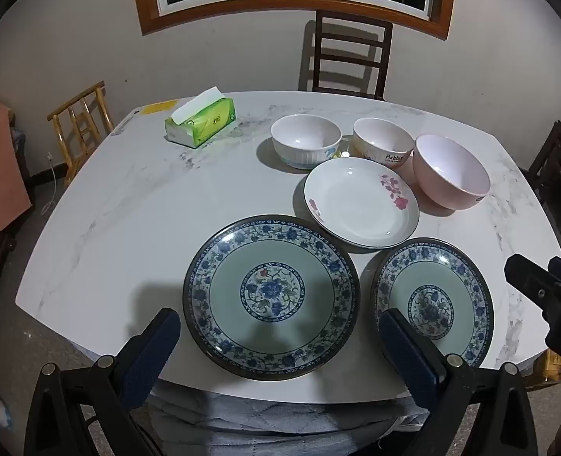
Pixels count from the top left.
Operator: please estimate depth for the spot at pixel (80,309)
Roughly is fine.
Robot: approx. 0.25 meters
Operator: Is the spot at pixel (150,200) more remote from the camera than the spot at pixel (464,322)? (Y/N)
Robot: Y
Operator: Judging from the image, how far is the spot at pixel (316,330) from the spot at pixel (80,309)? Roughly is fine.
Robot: approx. 0.34 meters
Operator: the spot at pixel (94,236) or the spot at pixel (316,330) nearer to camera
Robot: the spot at pixel (316,330)
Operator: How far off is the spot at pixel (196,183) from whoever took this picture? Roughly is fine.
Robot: approx. 0.38 meters
